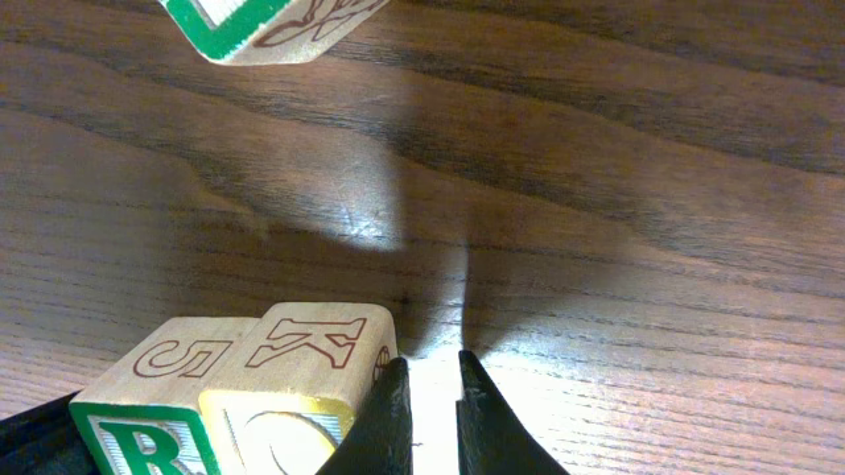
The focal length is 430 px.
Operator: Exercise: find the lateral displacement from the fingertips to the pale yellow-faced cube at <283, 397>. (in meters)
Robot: 0.023 m to the left.
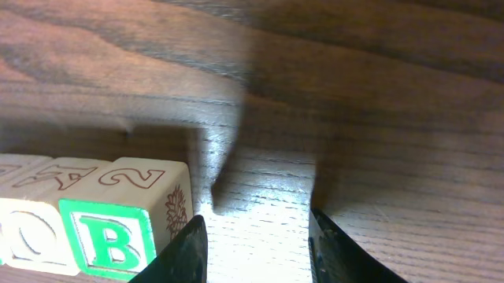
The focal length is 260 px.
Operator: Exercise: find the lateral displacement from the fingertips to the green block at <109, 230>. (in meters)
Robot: 0.042 m to the left.
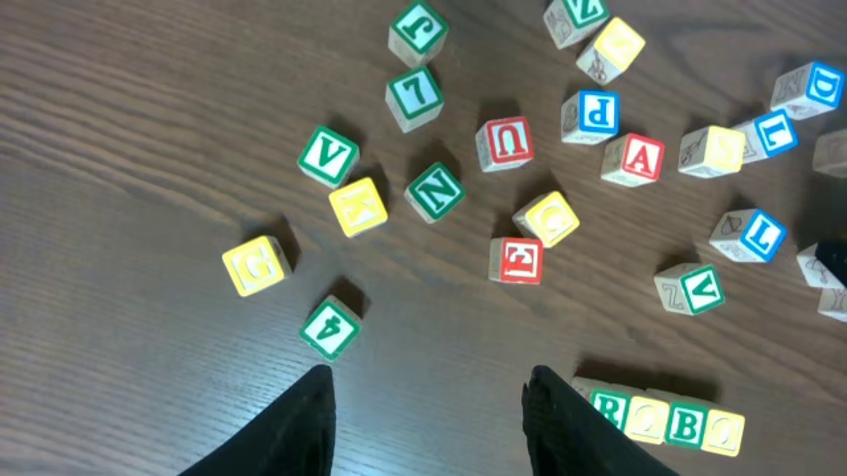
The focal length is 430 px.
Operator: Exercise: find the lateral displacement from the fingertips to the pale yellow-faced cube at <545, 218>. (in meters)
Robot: 0.082 m to the right.
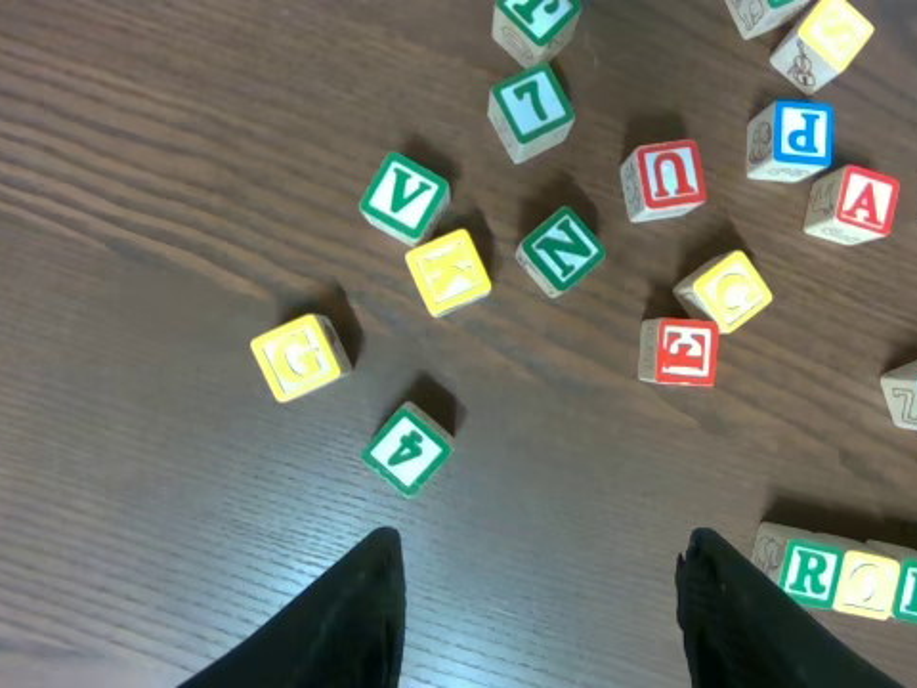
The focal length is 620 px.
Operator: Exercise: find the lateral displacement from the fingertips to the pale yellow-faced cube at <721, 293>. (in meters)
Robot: 0.086 m to the right.
